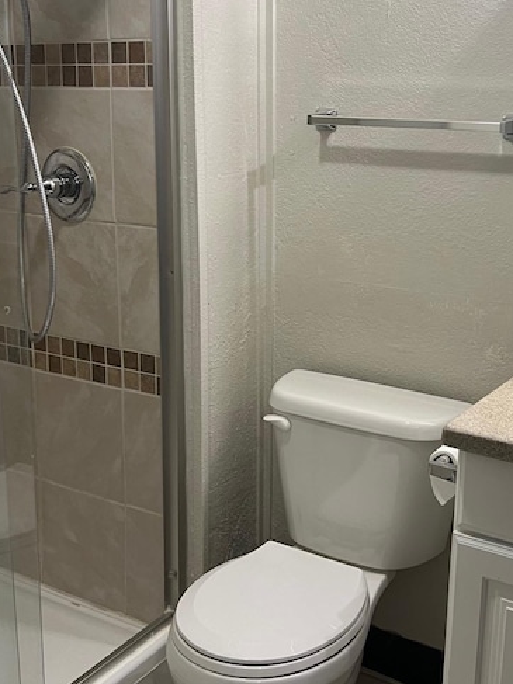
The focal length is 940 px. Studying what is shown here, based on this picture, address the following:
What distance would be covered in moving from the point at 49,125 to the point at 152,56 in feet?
1.16

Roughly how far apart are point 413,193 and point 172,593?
113 centimetres

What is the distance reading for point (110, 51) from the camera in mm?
2087

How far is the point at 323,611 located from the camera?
1.80 metres

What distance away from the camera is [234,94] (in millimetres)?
2090

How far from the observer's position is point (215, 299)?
2140mm

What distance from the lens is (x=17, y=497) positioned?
1923 millimetres

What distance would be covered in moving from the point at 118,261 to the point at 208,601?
0.81m

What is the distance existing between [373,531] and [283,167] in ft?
2.79

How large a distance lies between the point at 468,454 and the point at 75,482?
1246 millimetres

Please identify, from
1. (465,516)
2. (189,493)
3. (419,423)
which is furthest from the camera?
(189,493)

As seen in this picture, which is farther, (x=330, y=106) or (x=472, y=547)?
(x=330, y=106)

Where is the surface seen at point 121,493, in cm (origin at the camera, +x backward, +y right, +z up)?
(-236, -33, -38)

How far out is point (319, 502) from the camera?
2.05m

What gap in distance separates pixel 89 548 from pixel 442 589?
35.6 inches

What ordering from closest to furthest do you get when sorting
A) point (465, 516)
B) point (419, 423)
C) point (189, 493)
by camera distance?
1. point (465, 516)
2. point (419, 423)
3. point (189, 493)

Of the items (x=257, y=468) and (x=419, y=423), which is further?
(x=257, y=468)

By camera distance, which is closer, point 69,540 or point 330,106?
point 330,106

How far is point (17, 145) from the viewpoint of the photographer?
200 cm

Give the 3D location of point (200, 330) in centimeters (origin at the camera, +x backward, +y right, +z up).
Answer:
(-212, -13, 3)

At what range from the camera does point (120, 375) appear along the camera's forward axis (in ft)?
7.45

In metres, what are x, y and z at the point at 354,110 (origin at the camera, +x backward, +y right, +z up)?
(-2.05, 0.22, 0.52)

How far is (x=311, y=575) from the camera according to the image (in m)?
1.91
